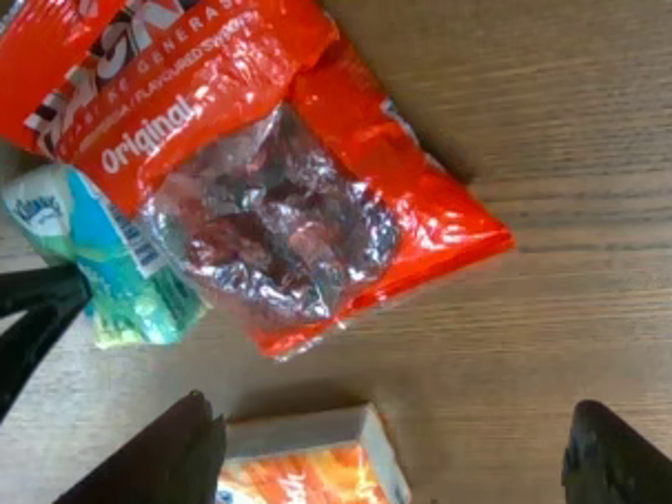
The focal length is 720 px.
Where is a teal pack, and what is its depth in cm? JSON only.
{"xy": [145, 307], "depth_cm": 26.1}
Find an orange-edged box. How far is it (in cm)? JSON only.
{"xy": [313, 491], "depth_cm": 28.7}
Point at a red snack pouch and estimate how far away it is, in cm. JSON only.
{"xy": [169, 72], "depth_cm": 19.8}
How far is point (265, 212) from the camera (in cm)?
22.7
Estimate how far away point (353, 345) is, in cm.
28.7
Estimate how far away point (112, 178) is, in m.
0.210
